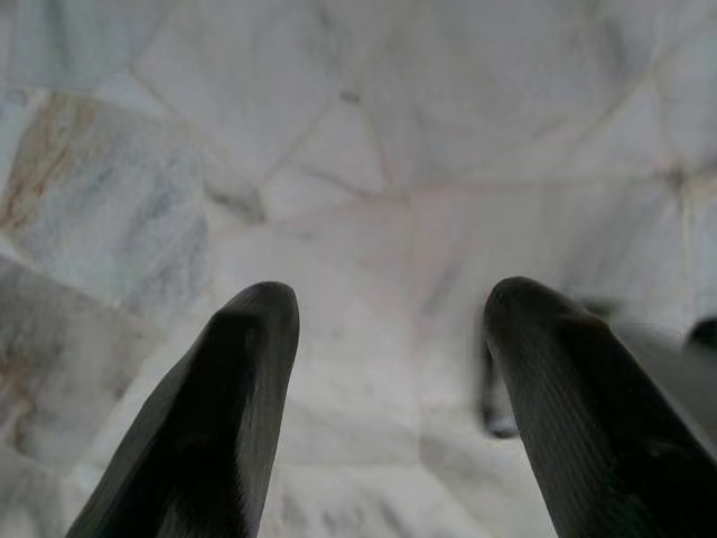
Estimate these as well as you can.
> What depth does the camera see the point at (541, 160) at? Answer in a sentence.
The distance from the camera to the point at (541, 160) is 0.647 m.
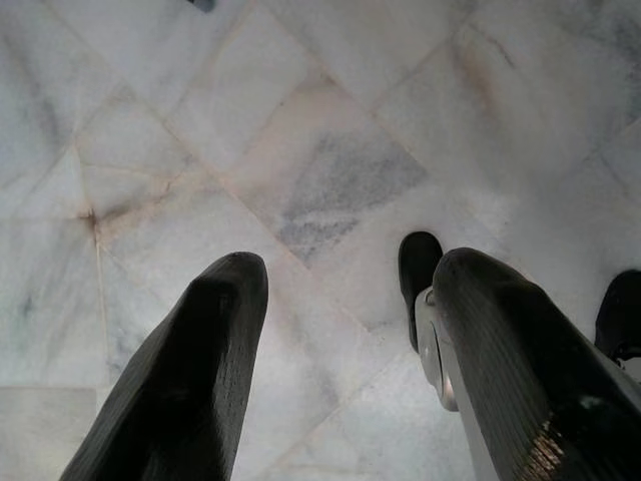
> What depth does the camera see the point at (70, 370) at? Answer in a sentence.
The distance from the camera to the point at (70, 370) is 0.770 m.
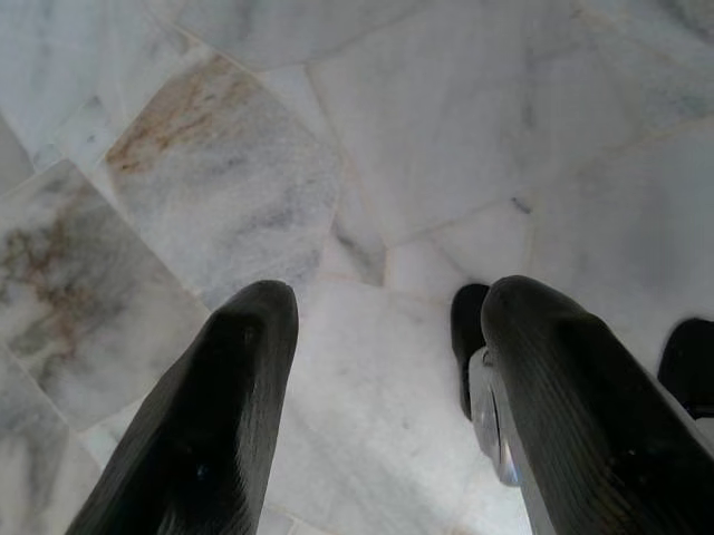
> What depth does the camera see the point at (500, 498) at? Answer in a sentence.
The distance from the camera to the point at (500, 498) is 0.644 m.
